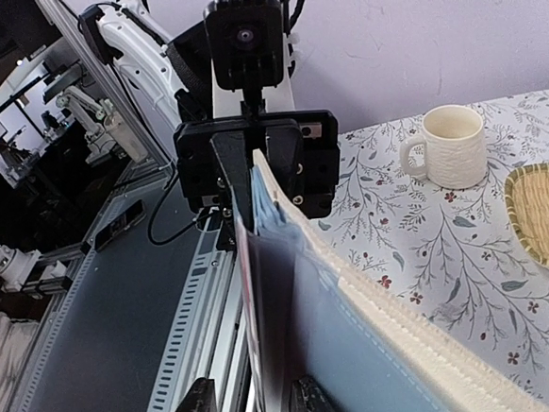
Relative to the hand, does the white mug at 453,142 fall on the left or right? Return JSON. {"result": "right"}
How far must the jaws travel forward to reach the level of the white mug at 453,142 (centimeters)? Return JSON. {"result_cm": 28.9}
